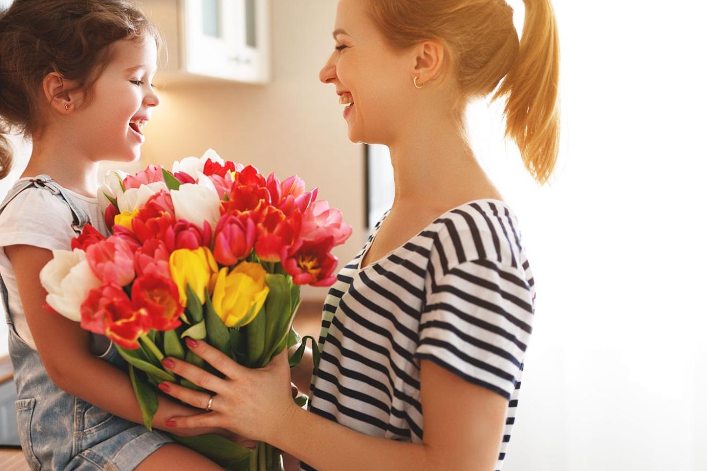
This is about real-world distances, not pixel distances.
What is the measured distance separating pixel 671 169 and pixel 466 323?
1.87 metres

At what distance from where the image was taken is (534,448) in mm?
2726

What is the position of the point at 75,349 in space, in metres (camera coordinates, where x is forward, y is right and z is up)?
(1.10, -0.37, -0.15)

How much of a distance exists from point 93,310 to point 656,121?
2.10m

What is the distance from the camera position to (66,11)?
126 cm

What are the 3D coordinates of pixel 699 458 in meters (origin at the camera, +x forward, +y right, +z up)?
(2.64, 1.08, -0.70)

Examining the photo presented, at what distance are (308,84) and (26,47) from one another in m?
1.52

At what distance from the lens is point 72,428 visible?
1.14 m

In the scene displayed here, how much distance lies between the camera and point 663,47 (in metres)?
2.54

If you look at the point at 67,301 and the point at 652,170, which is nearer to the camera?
the point at 67,301

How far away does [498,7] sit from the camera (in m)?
1.12

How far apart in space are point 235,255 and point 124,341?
0.53 feet

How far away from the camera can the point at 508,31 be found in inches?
44.9

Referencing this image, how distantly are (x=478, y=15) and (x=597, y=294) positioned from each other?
1729 mm

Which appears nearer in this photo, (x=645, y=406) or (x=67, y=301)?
(x=67, y=301)

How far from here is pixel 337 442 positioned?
1.02 metres

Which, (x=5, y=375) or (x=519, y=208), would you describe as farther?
(x=519, y=208)

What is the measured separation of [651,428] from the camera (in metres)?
2.64

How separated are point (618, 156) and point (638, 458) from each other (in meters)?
0.96

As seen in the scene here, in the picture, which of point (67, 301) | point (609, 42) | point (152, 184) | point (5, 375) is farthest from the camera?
point (609, 42)

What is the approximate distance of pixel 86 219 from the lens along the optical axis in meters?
1.22

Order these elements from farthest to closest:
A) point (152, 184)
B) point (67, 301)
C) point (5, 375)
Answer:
point (5, 375) → point (152, 184) → point (67, 301)

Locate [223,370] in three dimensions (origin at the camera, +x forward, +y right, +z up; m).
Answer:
(1.01, -0.16, -0.16)
